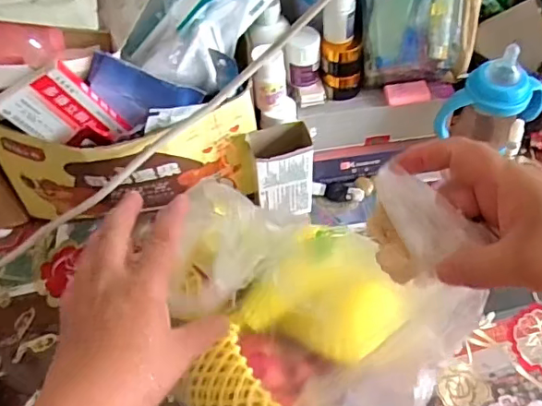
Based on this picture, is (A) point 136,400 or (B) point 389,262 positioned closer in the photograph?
(A) point 136,400

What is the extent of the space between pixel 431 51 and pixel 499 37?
13.6 cm

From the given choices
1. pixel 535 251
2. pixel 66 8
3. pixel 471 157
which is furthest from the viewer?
pixel 66 8

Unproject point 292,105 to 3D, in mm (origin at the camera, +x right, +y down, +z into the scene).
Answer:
(23, -106, 579)

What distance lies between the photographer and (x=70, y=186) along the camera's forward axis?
22.24 inches

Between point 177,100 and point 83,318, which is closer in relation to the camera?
point 83,318

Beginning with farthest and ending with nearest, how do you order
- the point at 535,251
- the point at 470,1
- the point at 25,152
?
the point at 470,1 → the point at 25,152 → the point at 535,251

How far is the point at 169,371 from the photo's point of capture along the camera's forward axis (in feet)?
1.010

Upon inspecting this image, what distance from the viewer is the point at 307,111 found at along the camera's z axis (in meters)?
0.590

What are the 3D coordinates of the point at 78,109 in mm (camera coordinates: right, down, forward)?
(-170, -83, 482)

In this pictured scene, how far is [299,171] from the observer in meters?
0.567

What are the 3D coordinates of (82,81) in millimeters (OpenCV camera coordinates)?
(-165, -107, 479)

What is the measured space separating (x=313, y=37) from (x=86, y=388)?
1.339ft

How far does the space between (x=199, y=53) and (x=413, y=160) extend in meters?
0.258

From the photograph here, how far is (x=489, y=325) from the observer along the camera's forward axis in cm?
54.8

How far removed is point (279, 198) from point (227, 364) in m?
0.221

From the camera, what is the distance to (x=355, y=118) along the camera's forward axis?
0.621 metres

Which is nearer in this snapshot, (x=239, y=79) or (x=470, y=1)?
(x=239, y=79)

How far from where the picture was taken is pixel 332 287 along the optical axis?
0.433 m

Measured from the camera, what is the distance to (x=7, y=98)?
0.465m

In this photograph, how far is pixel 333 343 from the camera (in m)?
0.437

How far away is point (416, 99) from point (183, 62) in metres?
0.260

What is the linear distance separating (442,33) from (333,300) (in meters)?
0.299
